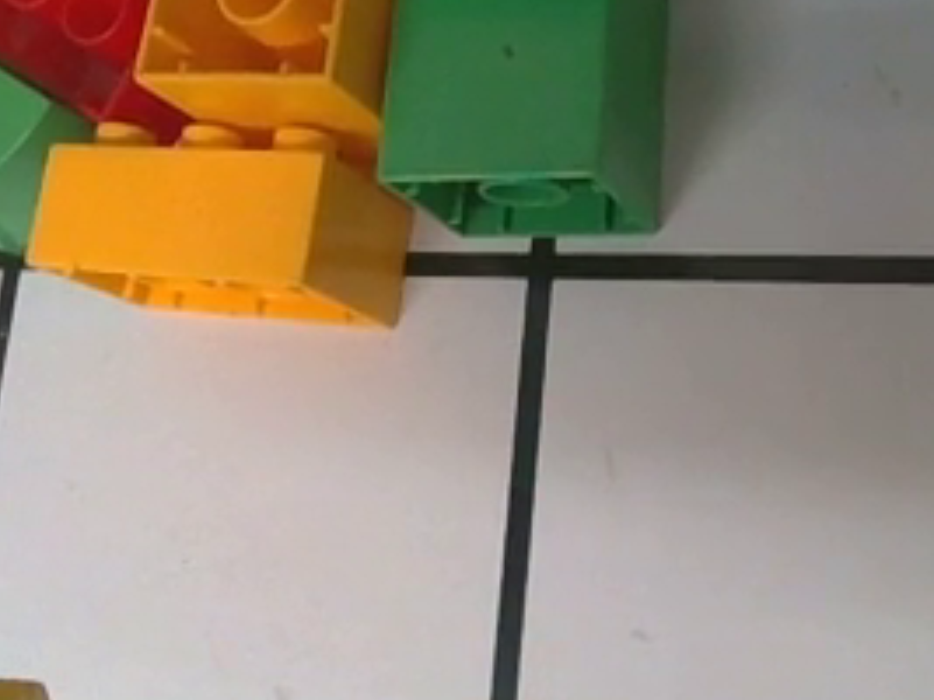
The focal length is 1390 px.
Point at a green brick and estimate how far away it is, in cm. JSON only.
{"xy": [526, 19], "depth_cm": 18.6}
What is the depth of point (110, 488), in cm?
22.8
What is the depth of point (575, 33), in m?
0.183
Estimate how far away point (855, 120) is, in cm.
19.8
